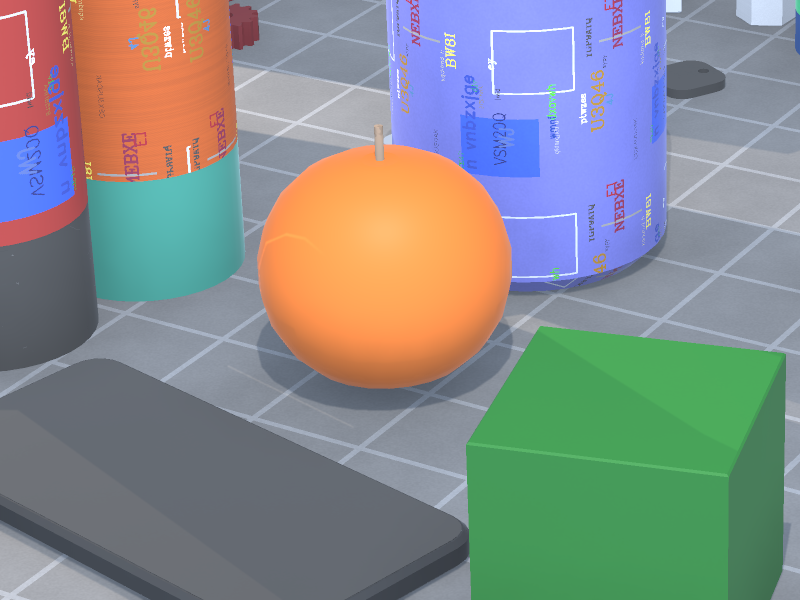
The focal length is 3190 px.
Question: Is the block at pixel 629,472 nearer than 50 centimetres to the camera or not?
A. No B. Yes
Answer: A. No

Question: Next: the point at 528,55 or the point at 590,562, which is closer to the camera?
A. the point at 590,562 B. the point at 528,55
Answer: A. the point at 590,562

Question: For the point at 714,363 and the point at 104,158, which is farther from the camera?
A. the point at 104,158 B. the point at 714,363
Answer: A. the point at 104,158

Question: So how far is the point at 541,259 from the block at pixel 629,472?
A. 22.0 centimetres B. 6.6 centimetres C. 40.2 centimetres D. 12.0 centimetres
Answer: A. 22.0 centimetres

Question: Is the separation between the point at 246,103 and the camera under 70 centimetres?
A. No B. Yes
Answer: A. No

Question: What's the depth to the point at 13,409?
A. 190.8 centimetres B. 89.3 centimetres
Answer: B. 89.3 centimetres

Question: For this image, is the point at 541,259 less than 47 centimetres away from the camera?
A. Yes B. No
Answer: B. No

Question: How far do you reckon the point at 714,363 is from the point at 528,55?
A. 40.7 centimetres B. 26.4 centimetres C. 11.1 centimetres D. 17.1 centimetres
Answer: D. 17.1 centimetres

